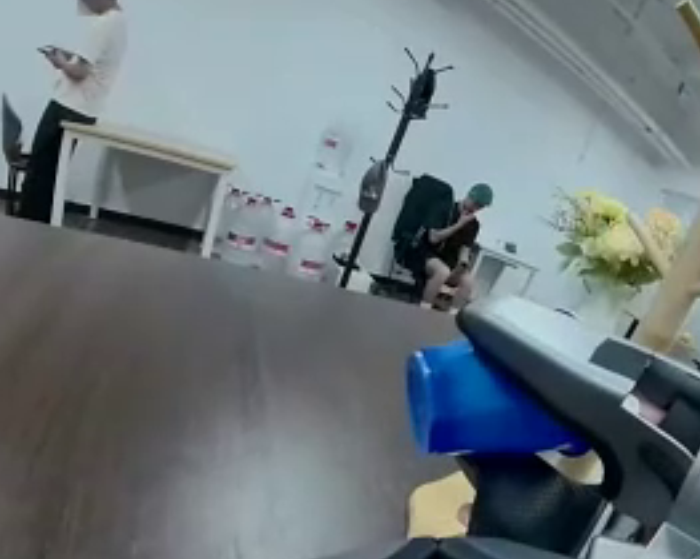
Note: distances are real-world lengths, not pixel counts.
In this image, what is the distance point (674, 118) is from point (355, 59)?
3.92m

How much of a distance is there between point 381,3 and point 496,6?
92.5 centimetres

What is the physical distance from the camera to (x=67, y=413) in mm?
243

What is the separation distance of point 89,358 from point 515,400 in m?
0.33

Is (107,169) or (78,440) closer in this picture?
(78,440)

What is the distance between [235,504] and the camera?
218mm

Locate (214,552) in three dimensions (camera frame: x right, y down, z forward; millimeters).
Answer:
(-77, 140, 183)

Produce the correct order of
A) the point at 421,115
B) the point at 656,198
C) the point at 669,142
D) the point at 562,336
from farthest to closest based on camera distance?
the point at 656,198
the point at 669,142
the point at 421,115
the point at 562,336

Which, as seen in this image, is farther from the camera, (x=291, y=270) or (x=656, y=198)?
(x=656, y=198)

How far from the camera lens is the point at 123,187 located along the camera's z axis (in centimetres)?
300.9

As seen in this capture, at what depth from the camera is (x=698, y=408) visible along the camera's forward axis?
0.299 ft

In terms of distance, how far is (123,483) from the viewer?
0.21 metres

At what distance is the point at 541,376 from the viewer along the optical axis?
0.404ft

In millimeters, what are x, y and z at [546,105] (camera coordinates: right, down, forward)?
(1893, -1816, 3628)

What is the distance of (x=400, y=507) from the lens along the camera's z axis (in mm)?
248

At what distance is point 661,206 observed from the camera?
4.10m

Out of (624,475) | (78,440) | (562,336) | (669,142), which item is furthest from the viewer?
(669,142)

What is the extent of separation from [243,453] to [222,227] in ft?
9.51

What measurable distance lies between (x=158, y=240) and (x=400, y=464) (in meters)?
3.08

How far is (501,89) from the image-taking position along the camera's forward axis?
3467 mm

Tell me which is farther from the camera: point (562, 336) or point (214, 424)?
point (214, 424)

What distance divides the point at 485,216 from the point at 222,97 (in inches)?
100.43

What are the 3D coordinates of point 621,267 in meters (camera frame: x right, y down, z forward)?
(0.337, -0.024, 0.434)
